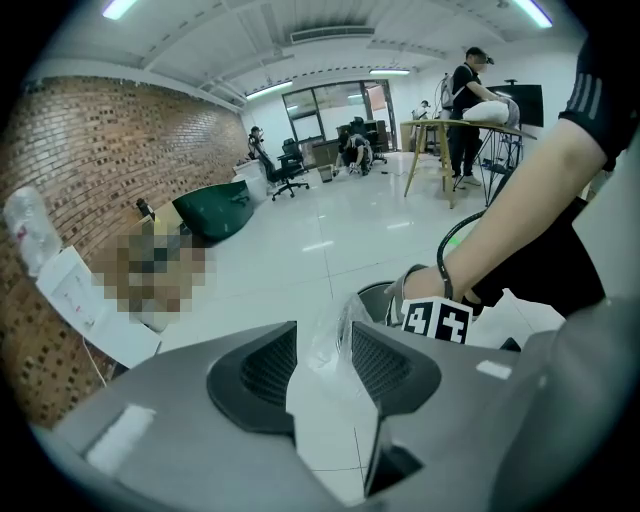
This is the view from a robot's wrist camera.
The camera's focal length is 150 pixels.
Input: Pixel column 386, row 196 closer than pixel column 276, row 128? Yes or no?
Output: yes
Input: what is distance of pixel column 323, row 188 to the camera
Tell me briefly.
Output: The depth is 226cm.
Input: dist pixel column 276, row 128 to pixel column 323, row 188? Tell me briefly.
Output: That's roughly 319cm.
Input: distance camera pixel column 317, row 137
Tell me briefly.
Output: I'd estimate 380cm.
Input: Quick check: how far is pixel column 296, row 139 from pixel column 386, row 196? Tell me briefly.
Output: 381cm or so.
